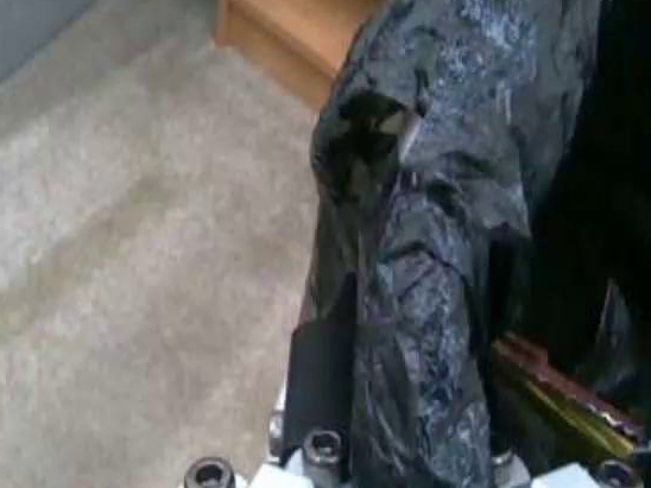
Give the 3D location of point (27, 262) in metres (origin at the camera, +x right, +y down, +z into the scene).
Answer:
(-0.277, 0.014, 0.538)

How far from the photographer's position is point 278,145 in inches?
27.88

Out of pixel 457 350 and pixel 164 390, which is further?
pixel 164 390

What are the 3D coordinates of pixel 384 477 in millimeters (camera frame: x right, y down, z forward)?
(9, 27, 86)

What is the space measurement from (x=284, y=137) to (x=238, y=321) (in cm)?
22.2

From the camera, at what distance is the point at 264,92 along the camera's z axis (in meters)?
0.756

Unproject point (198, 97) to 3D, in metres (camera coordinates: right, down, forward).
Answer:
(-0.155, -0.133, 0.719)

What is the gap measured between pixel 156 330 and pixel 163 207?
12.1cm

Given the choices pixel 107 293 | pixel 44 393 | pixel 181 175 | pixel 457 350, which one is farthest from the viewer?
pixel 181 175

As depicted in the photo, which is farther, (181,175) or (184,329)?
(181,175)

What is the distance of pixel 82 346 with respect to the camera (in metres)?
0.506

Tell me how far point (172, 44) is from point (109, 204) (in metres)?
0.229

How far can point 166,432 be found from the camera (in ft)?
1.584

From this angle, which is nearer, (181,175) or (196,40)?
(181,175)

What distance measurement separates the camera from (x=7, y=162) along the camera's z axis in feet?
1.950

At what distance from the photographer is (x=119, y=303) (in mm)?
538

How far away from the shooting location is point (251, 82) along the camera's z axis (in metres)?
0.758

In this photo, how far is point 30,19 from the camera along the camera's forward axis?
65.3 centimetres

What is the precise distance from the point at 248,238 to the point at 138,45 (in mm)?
267

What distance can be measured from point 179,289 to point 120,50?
0.290 metres

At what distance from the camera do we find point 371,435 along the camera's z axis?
89 mm

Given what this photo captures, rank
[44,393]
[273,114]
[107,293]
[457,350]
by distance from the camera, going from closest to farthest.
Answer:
[457,350] → [44,393] → [107,293] → [273,114]

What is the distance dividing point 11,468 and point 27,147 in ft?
0.910
